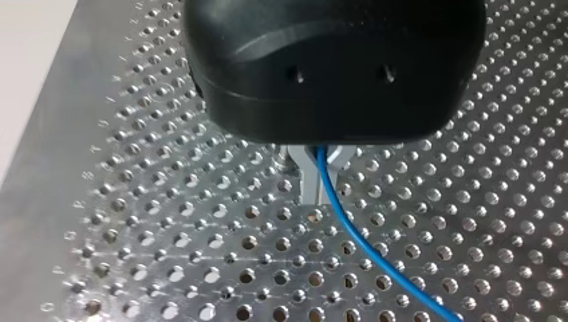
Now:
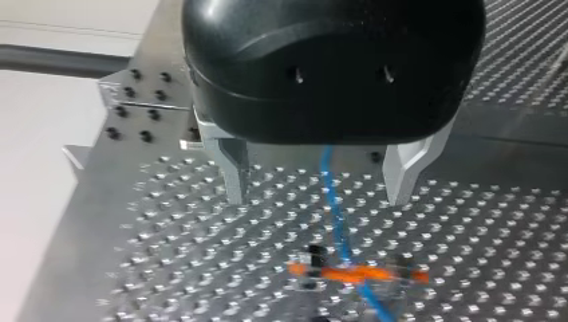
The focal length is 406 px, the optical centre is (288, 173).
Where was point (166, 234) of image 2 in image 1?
[172, 27]
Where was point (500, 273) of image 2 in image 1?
[487, 66]
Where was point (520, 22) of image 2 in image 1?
out of view
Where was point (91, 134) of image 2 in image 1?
out of view
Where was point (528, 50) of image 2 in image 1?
out of view
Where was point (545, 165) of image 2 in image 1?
out of view
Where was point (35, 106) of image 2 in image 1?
out of view
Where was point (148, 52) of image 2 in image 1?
out of view
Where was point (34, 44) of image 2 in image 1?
out of view
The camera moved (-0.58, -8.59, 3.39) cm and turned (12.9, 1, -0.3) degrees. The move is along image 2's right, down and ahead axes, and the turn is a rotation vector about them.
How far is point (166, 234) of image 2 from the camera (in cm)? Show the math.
In image 1: (172, 27)
Lens distortion: small
Without the rotation = (172, 27) rotated by (-12.9, -1, 0.3) degrees = (171, 123)
Disparity in y = 123 - 234 = -111 px
Pixels from centre = 123 - 173 = -50 px
Depth = (focal length × move down - pixels from centre × move ahead) / disparity = (406 × (-8.59) - (-50) × 3.39) / (-111) = (-3487.54 - (-169.5)) / (-111) = -3318.04 / (-111) = 29.9 cm
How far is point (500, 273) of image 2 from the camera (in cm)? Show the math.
In image 1: (487, 66)
Lens distortion: small
Without the rotation = (487, 66) rotated by (-12.9, -1, 0.3) degrees = (472, 161)
Disparity in y = 161 - 273 = -112 px
Pixels from centre = 161 - 173 = -12 px
Depth = (focal length × move down - pixels from centre × move ahead) / disparity = (406 × (-8.59) - (-12) × 3.39) / (-112) = (-3487.54 - (-40.68)) / (-112) = -3446.86 / (-112) = 30.8 cm
